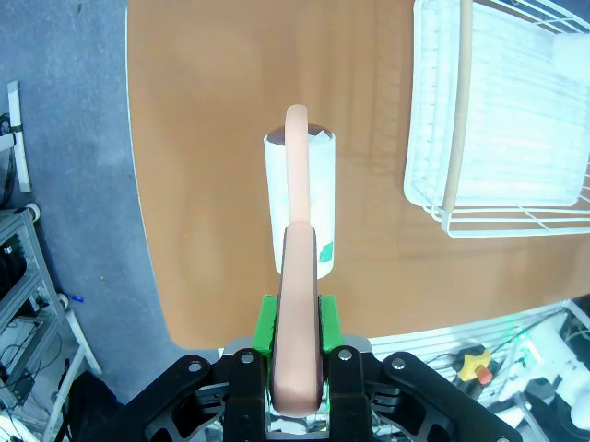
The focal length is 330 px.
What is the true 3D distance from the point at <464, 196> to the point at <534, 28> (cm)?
About 32.5 cm.
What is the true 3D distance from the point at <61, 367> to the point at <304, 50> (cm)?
About 202.9 cm.
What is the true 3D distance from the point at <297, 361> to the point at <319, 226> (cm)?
About 10.5 cm.
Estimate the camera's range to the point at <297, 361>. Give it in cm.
I'd estimate 10.4 cm.
